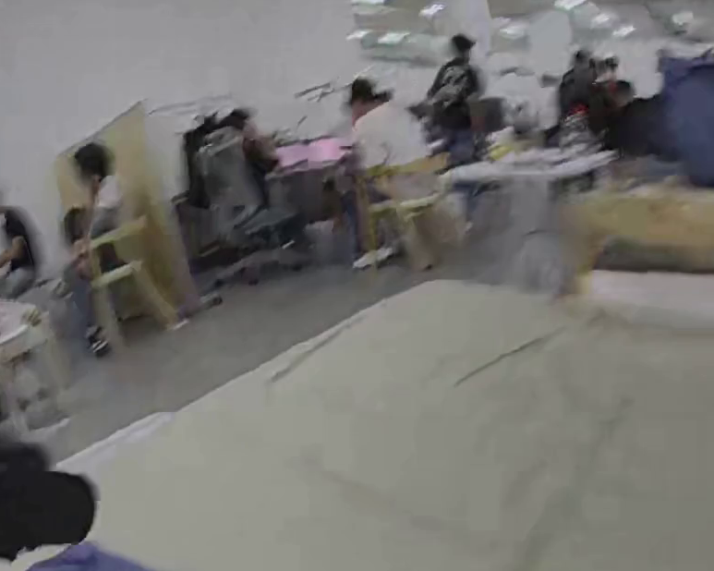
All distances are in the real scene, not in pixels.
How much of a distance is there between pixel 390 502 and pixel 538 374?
1.089 feet

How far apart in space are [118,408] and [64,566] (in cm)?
187.3

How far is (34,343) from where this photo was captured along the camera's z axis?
7.712 ft

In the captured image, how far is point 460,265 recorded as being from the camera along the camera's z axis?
3295 mm

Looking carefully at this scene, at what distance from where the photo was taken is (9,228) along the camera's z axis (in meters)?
3.58

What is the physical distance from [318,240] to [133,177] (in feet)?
4.77

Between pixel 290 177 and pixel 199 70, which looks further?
pixel 199 70

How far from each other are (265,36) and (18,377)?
4637mm

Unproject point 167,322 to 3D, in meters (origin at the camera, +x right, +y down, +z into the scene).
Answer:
(-1.190, 0.195, 3.186)

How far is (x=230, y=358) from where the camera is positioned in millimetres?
2461

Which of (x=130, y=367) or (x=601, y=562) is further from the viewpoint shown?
(x=130, y=367)

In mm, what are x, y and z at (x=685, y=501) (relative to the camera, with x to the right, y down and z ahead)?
(332, 203, 424)

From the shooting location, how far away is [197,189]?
13.767 feet

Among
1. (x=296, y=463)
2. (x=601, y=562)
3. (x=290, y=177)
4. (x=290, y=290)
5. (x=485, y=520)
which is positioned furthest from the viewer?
(x=290, y=177)

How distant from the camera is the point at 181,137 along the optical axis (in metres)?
4.55

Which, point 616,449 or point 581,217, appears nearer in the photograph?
point 616,449

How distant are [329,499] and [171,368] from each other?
2.12 m

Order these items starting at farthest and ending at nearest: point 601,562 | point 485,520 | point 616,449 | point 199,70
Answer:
point 199,70
point 616,449
point 485,520
point 601,562

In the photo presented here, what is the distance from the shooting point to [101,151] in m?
3.13

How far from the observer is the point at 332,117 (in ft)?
18.46

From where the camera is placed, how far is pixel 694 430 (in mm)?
534

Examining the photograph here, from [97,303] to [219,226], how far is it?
3.773 feet

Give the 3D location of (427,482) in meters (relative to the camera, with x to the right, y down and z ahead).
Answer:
(0.076, 0.215, 0.543)
